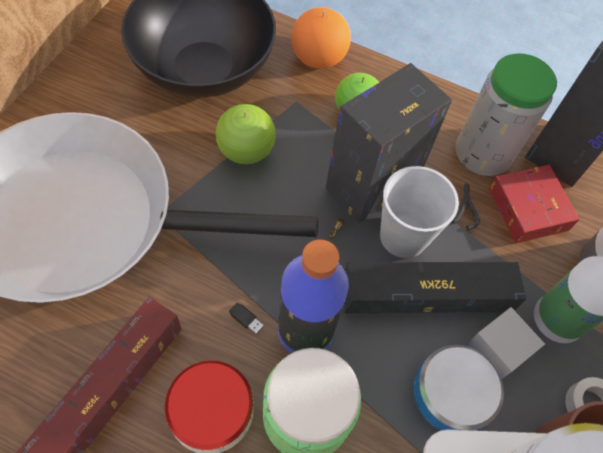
(1) Which of these is closer to the viewer: the jar at (310,402) or the surface at (517,226)?
Solution: The jar at (310,402)
(2) Quick check: how far is the jar at (310,402) from the box at (384,137)?
Solution: 25.8 cm
(3) Depth reading at the box at (384,137)?
Solution: 59.8 cm
(4) Taking 100 cm as the threshold, is the surface at (125,195) beyond it from the camera?
Solution: No
(5) Is the surface at (563,86) more remote from the camera than the surface at (310,53)?
Solution: Yes
